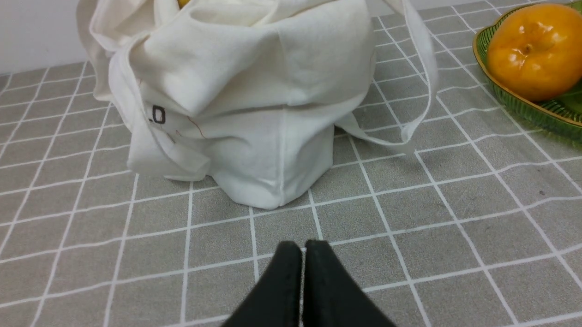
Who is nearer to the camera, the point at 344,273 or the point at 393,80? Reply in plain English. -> That would be the point at 344,273.
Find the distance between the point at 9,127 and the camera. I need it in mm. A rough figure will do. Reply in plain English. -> I'd say 434 millimeters.
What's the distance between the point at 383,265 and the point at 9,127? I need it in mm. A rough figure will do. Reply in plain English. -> Somewhere around 400 millimeters.
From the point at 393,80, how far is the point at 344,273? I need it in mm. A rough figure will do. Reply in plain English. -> Looks like 382 millimeters.
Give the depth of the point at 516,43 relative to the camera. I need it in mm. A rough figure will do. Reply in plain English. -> The point at 516,43 sits about 358 millimeters away.
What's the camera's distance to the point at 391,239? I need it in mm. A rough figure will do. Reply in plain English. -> Somewhere near 288 millimeters.
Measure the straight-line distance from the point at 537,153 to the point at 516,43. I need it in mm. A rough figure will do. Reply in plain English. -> About 97 millimeters.
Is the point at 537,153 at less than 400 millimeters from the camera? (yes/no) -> yes
